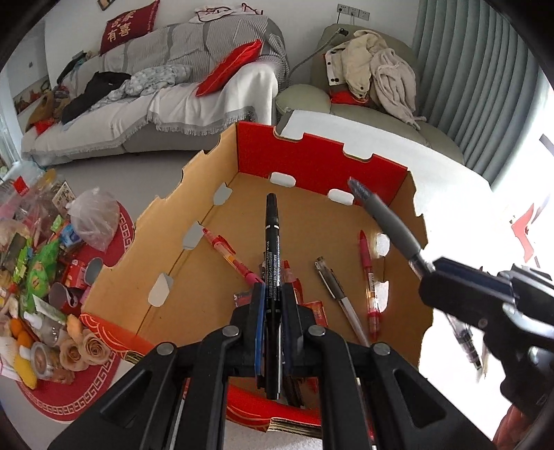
Depth estimate for the black marker pen at column 272, row 239, please. In cm, please.
13.7 centimeters
Depth estimate for the spot at column 164, row 296, please. In cm, please.
19.4 centimeters
Depth estimate for the spot at column 377, row 368, please. In cm, please.
5.5 centimeters
Depth estimate for the spot at column 443, row 145, please. In cm, please.
69.9 centimeters
